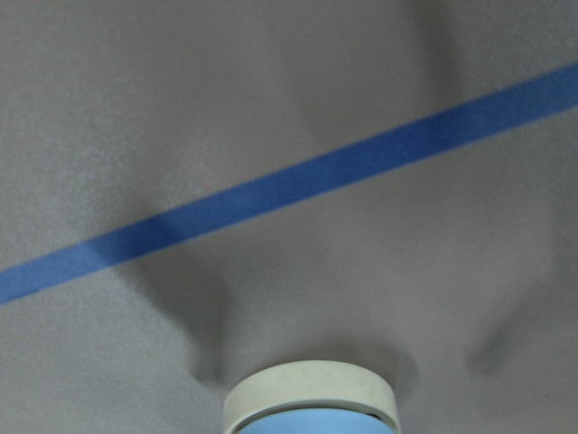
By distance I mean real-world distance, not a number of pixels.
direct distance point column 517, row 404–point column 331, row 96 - 15.4 centimetres
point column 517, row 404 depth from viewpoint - 16.8 centimetres
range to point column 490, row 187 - 10.2 centimetres
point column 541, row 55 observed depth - 8.3 centimetres
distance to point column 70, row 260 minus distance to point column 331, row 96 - 2.3 centimetres
